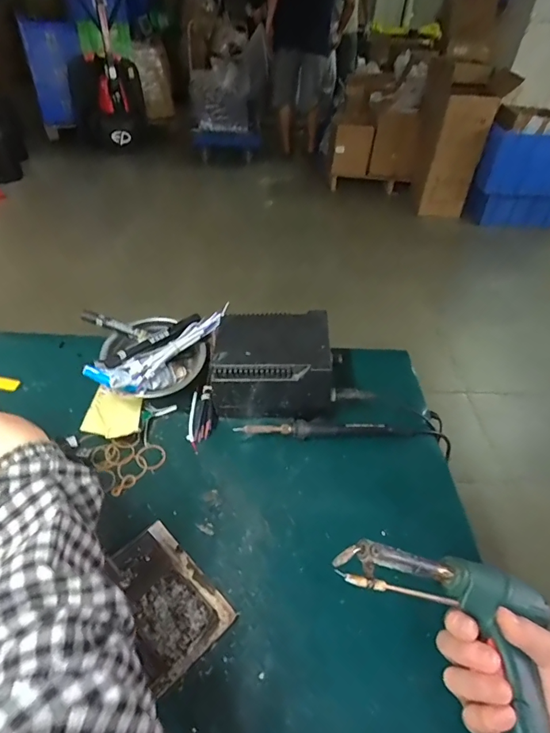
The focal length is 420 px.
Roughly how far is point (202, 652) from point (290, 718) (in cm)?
8.3

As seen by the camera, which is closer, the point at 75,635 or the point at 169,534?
the point at 75,635

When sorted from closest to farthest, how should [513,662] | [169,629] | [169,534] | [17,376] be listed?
[513,662]
[169,629]
[169,534]
[17,376]

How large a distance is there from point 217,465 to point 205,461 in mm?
16

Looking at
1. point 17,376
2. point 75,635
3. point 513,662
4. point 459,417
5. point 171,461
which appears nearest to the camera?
point 75,635

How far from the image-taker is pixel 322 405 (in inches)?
20.17

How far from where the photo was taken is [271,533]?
42.7 cm

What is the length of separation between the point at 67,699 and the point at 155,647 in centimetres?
18.6

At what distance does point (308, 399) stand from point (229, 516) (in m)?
0.158

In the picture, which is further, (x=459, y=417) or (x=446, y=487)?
(x=459, y=417)

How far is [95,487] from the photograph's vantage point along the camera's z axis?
315 millimetres

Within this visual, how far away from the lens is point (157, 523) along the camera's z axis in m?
0.421

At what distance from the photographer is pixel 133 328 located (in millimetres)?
554

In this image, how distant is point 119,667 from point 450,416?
5.263ft

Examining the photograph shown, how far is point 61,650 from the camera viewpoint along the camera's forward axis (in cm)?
20.3

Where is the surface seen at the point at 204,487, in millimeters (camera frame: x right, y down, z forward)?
(-76, 131, 459)

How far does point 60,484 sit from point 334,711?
0.276m

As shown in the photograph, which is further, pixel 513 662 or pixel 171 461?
pixel 171 461

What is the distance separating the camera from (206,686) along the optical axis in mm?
335

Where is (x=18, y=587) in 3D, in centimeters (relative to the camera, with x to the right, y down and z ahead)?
(-13.3, 11.5, 22.0)

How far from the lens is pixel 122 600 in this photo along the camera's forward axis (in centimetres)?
24.8

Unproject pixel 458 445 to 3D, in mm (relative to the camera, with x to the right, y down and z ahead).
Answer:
(708, 306, 1636)

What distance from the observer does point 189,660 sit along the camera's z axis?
341 millimetres
